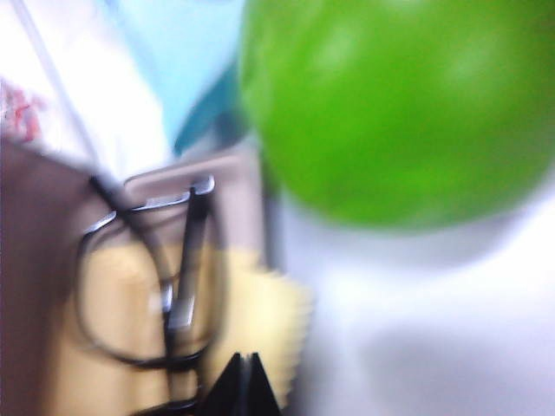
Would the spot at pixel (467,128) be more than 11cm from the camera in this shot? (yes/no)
no

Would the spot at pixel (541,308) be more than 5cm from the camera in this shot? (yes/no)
yes

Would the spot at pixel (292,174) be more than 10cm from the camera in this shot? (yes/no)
no

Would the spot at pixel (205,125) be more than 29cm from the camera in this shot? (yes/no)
no

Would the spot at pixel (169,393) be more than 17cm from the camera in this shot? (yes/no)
no

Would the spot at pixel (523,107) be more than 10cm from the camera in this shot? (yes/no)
no

